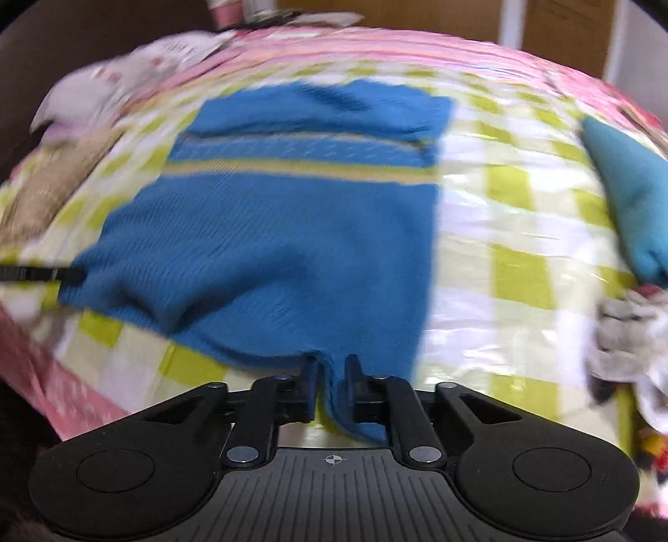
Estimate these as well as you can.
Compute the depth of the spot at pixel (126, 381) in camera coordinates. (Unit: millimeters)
189 millimeters
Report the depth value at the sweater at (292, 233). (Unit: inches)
9.3 inches
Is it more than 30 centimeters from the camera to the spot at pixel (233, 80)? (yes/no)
yes
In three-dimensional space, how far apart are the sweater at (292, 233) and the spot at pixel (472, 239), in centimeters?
14.4 centimeters
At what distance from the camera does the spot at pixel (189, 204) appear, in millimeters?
272 millimeters
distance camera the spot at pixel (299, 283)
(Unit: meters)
0.208 meters
